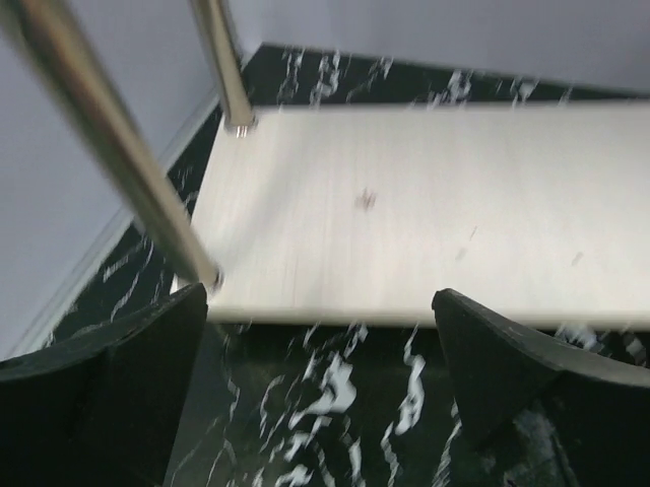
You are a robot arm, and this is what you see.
1. From where this photo was taken, how far away is the spot at column 463, row 360? A rough figure will do.
12 cm.
2. Determine whether the spot at column 202, row 213 is positioned farther from the camera than the spot at column 604, row 316.
Yes.
3. how far away is the spot at column 211, row 111 from the spot at column 463, row 360
A rough figure will do.
45 cm.
4. Figure out whether the spot at column 592, row 430 or the spot at column 228, row 328 is nearer the camera.
The spot at column 592, row 430.
5. How far does the camera sit from the spot at column 211, row 111? A rough figure will do.
48 cm.
6. Range to the spot at column 583, row 163? A rough figure will do.
30 cm.
